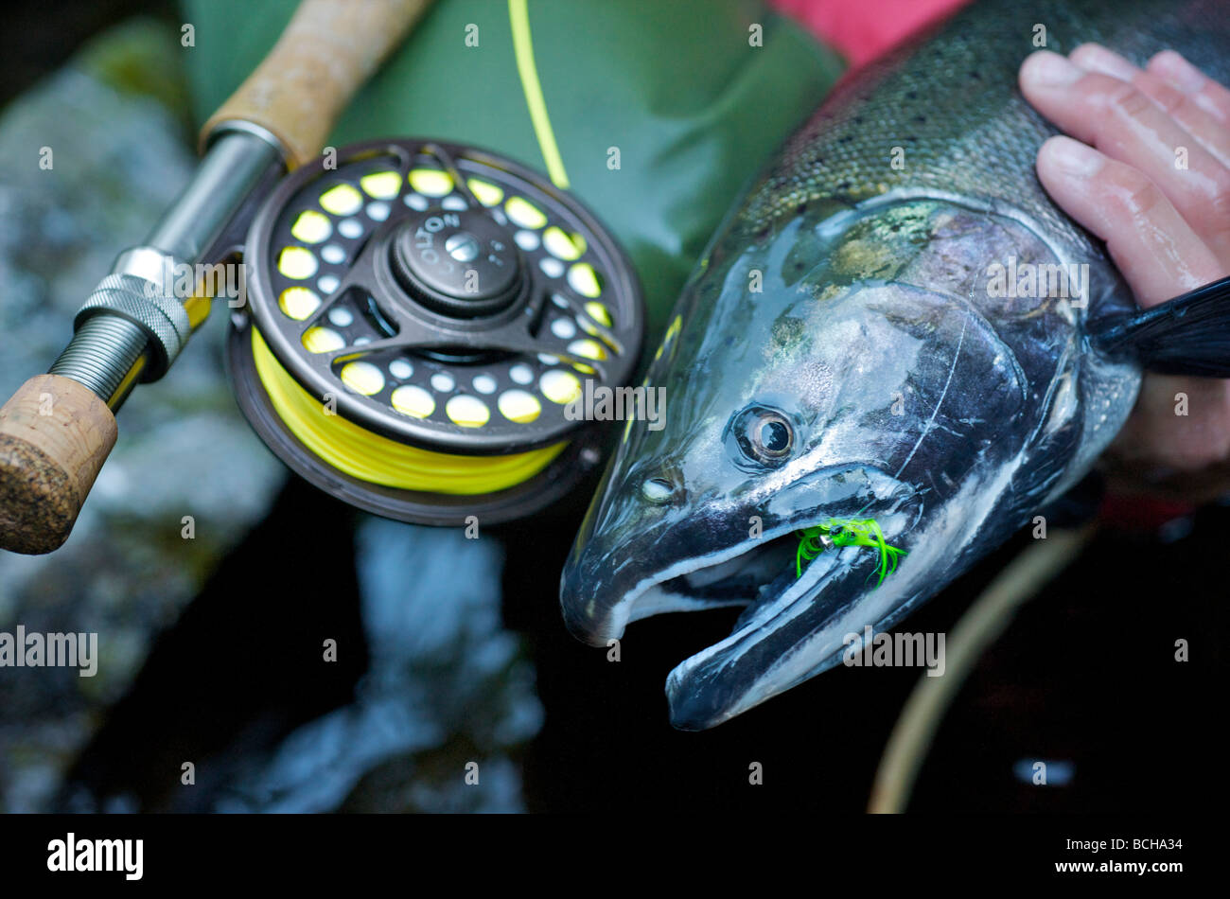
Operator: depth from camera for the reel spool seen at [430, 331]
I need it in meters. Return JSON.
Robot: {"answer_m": 0.374}
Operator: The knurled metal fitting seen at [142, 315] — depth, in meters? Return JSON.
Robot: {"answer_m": 0.360}
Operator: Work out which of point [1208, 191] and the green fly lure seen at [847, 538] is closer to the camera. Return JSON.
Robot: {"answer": "green fly lure seen at [847, 538]"}
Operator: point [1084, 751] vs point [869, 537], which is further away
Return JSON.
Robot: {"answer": "point [1084, 751]"}
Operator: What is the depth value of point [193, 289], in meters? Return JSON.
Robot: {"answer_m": 0.374}
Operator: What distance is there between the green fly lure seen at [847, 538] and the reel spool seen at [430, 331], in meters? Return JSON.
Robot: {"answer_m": 0.118}
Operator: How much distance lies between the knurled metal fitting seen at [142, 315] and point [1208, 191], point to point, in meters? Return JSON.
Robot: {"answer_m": 0.273}
